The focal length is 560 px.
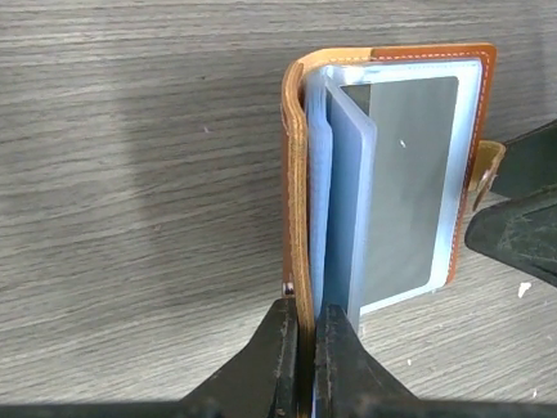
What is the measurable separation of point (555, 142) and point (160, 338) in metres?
0.196

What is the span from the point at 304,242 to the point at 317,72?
2.12 inches

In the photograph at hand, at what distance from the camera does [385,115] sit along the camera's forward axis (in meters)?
0.181

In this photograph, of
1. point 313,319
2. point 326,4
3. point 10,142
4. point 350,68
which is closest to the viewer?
point 313,319

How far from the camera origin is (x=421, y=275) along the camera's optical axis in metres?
0.221

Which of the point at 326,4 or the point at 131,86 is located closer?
the point at 131,86

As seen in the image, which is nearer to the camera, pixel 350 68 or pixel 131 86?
pixel 350 68

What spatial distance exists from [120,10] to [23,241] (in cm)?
8.9

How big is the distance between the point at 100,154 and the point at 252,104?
0.205 feet

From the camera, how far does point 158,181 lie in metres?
0.215

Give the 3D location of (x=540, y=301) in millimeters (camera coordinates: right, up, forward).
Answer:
(148, -52, 300)

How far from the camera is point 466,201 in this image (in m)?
0.218

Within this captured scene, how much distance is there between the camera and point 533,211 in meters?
0.181

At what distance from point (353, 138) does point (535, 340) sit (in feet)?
0.784

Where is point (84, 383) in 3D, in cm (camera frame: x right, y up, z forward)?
(-7.1, -6.5, 20.5)

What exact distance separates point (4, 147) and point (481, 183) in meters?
0.175

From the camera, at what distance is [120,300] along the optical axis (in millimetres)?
210

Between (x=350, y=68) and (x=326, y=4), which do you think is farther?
(x=326, y=4)

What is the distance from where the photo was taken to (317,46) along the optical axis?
24.0 centimetres

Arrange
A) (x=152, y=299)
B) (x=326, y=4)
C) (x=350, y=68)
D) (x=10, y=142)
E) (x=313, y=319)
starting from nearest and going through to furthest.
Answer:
(x=313, y=319) < (x=350, y=68) < (x=10, y=142) < (x=152, y=299) < (x=326, y=4)

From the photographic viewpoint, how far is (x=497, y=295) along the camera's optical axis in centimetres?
28.7

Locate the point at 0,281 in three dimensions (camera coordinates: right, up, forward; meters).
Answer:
(-0.094, -0.025, 0.194)

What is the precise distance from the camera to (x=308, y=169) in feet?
0.389
